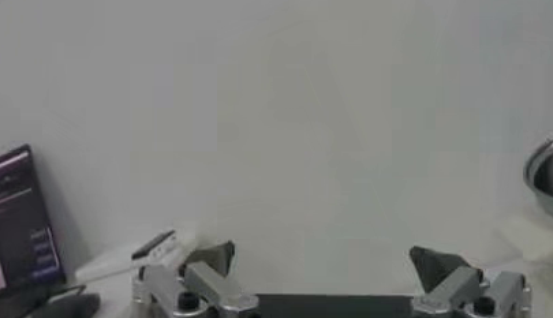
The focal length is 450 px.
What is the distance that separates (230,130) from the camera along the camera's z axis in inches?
29.12

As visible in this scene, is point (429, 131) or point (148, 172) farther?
point (148, 172)

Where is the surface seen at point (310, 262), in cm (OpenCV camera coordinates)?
(5.8, 17.1, 74.7)

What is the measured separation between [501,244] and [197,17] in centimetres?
59.2

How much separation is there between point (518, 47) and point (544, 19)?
4.8 centimetres

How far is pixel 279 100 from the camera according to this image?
0.710 metres

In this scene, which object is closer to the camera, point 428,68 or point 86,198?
point 428,68

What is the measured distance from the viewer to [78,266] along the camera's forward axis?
84.7cm

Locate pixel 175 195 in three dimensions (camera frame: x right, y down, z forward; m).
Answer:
(-0.171, 0.062, 0.786)

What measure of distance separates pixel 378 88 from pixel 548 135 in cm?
25.4

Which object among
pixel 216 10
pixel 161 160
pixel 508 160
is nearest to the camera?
pixel 508 160

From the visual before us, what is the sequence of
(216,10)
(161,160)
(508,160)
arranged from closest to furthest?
1. (508,160)
2. (216,10)
3. (161,160)

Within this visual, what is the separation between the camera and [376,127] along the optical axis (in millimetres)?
680

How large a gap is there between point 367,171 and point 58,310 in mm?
454

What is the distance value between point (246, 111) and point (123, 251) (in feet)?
1.061

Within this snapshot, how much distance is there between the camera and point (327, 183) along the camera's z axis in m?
0.716

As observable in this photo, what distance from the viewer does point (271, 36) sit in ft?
2.272

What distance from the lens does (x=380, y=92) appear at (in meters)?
0.668

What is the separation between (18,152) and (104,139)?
0.528ft

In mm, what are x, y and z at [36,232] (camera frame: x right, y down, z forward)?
(-421, 128, 821)

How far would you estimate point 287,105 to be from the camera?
0.708 m

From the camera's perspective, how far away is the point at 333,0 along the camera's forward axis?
658 mm

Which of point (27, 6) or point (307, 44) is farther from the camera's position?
point (27, 6)
